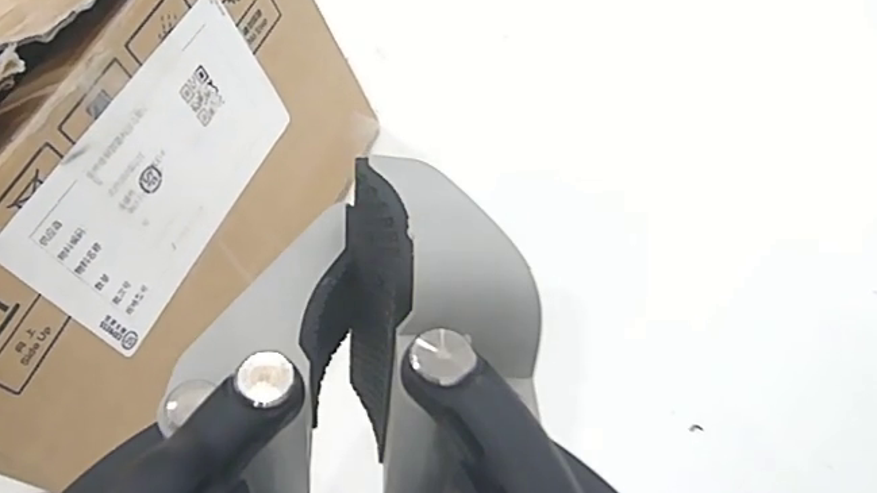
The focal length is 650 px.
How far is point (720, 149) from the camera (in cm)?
28.3
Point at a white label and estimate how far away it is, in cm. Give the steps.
Location: (112, 231)
Endpoints: (57, 305), (249, 49)
Span in the image = sqrt((249 - 57)^2 + (305 - 49)^2) = 320 px
Real span ≈ 12.4 cm
Depth = focal length * real span / span in the image = 650 * 12.4 / 320 = 25.2 cm
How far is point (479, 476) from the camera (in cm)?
7.6
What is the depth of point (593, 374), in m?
0.25
